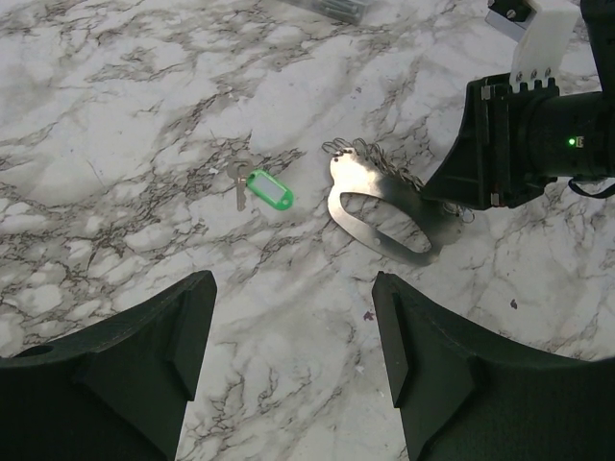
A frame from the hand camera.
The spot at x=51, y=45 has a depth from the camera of 36.2 centimeters.
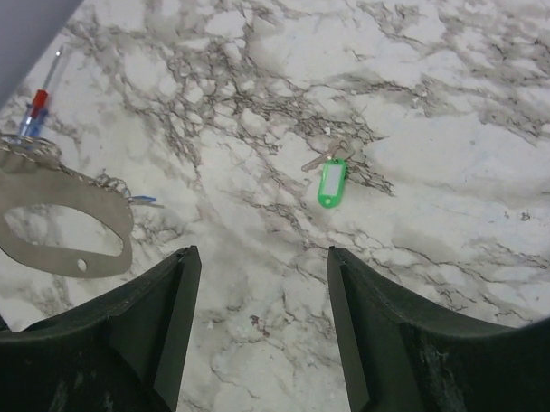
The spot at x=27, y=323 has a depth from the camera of 41.3 centimeters.
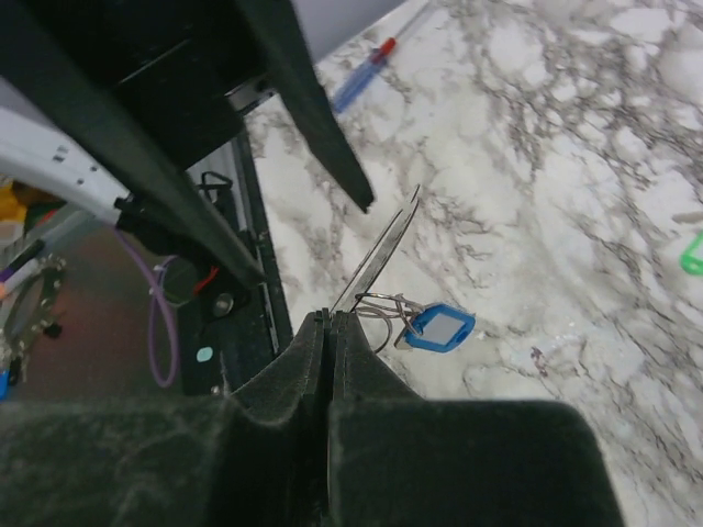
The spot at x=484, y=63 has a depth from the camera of 49.1 centimeters.
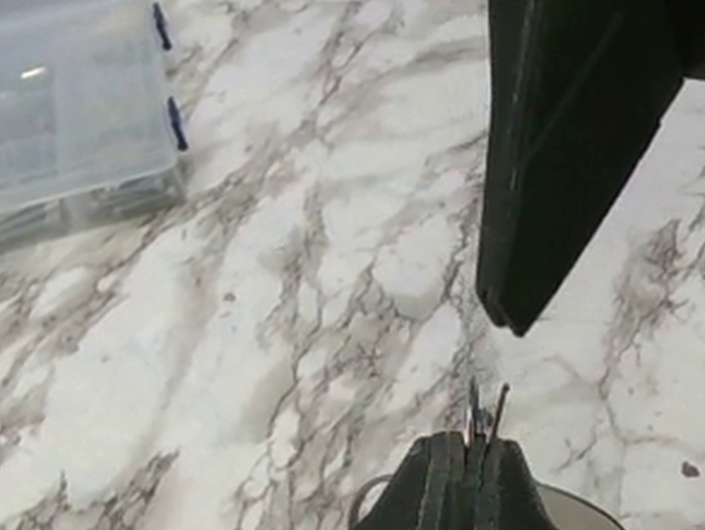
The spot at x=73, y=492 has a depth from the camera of 48.7 centimeters.
